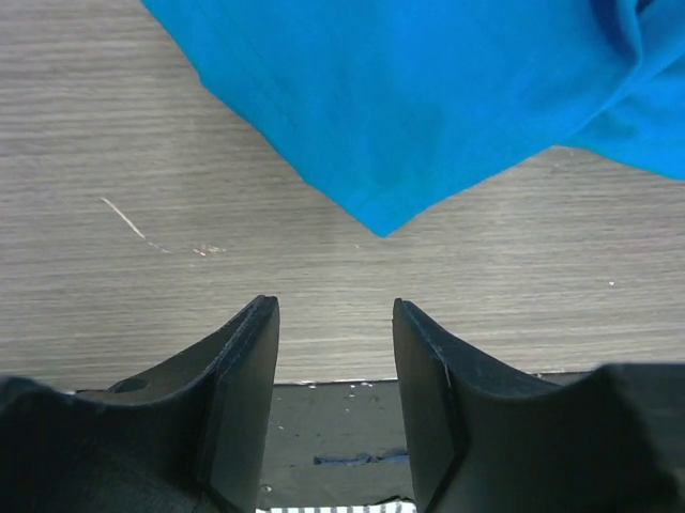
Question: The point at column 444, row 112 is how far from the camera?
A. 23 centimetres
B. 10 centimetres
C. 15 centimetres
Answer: C

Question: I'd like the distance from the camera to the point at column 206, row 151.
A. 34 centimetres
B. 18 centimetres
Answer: B

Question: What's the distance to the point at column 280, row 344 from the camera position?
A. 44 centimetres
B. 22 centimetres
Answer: B

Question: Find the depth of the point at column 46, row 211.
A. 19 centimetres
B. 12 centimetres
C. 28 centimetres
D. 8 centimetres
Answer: A

